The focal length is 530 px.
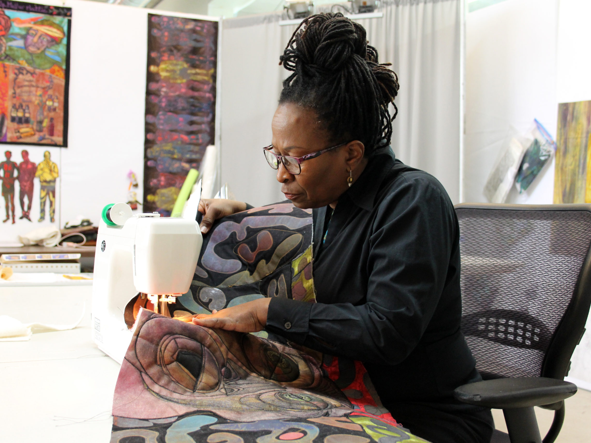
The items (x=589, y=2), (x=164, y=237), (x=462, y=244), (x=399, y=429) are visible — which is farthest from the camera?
(x=589, y=2)

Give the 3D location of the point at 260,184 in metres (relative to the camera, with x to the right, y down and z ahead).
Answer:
(-0.25, -0.26, 3.82)

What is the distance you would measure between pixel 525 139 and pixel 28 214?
3.22 m

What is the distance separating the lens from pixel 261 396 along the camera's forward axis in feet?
2.97

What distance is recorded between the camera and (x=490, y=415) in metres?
1.14

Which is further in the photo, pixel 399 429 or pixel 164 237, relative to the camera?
pixel 164 237

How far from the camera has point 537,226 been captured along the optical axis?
53.6 inches

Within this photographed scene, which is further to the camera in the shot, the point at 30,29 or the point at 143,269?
the point at 30,29

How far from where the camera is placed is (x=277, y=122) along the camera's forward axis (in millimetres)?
1130

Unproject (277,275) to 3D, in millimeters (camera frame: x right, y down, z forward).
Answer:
(-40, 122, 1203)

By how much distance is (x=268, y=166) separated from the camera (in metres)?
3.74

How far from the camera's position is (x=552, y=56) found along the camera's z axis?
10.2 ft

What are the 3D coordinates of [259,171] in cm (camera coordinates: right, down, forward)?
(-26, -36, 382)

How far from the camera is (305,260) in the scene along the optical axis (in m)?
1.16

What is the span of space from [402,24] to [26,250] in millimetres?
2755

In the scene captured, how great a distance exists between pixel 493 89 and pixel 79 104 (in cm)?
279

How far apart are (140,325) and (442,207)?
0.60 metres

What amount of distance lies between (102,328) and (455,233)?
824 mm

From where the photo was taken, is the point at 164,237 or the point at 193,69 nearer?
the point at 164,237

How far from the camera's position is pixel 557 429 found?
49.5 inches

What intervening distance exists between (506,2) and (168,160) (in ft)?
8.21

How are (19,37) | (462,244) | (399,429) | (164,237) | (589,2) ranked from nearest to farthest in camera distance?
(399,429) < (164,237) < (462,244) < (589,2) < (19,37)

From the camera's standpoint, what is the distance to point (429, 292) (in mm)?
973
